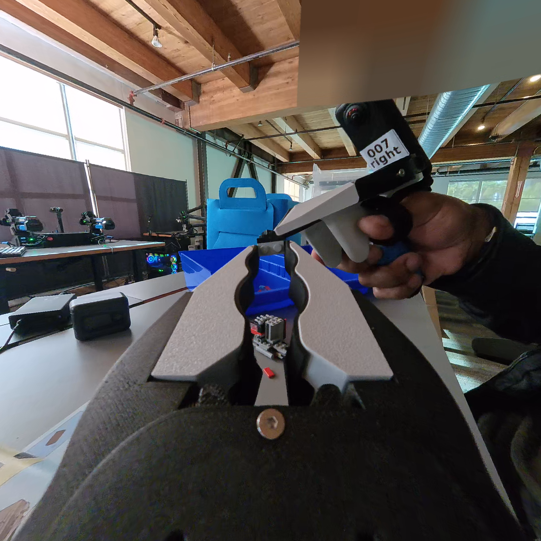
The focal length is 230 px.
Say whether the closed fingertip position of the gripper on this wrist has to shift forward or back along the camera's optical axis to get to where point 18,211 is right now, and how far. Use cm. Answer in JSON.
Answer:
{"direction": "forward", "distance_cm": 173.3}

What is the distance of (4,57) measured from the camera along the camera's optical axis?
8.576 feet

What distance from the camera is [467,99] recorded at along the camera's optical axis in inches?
110.08

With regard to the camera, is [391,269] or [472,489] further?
[391,269]

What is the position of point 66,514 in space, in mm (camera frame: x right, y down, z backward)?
(-35, 42, -39)

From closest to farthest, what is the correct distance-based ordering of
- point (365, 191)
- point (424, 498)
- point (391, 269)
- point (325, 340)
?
point (424, 498), point (325, 340), point (365, 191), point (391, 269)

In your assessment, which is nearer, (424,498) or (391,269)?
(424,498)

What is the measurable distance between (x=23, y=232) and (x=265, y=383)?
2639mm

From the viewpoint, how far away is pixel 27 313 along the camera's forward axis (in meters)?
0.39

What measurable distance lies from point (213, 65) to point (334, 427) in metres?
4.10

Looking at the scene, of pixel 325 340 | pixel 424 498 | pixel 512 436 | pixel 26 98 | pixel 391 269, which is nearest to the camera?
pixel 424 498

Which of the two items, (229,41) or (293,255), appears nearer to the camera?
(293,255)

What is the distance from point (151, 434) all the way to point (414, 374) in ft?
0.22

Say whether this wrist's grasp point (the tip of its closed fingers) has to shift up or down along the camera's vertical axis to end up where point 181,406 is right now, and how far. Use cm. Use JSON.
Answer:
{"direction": "down", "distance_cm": 5.1}

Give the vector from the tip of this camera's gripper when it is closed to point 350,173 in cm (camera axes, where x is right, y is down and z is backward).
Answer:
(63.0, -74.5, -162.6)

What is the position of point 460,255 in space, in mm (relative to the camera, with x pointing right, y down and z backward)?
(170, -13, -204)

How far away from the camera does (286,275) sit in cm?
55.9

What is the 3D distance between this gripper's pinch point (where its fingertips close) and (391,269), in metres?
0.12

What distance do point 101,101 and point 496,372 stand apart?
568.9 centimetres

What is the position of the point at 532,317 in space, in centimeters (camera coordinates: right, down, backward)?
(26.5, 4.8, -22.9)

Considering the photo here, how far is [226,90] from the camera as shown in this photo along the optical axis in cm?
409.8

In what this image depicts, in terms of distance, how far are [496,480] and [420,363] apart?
21.8 cm

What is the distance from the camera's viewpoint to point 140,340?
74mm

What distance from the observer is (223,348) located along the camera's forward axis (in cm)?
7.1

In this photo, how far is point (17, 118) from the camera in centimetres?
276.2

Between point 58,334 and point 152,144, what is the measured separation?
16.310 feet

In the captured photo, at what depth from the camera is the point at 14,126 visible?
275.5 cm
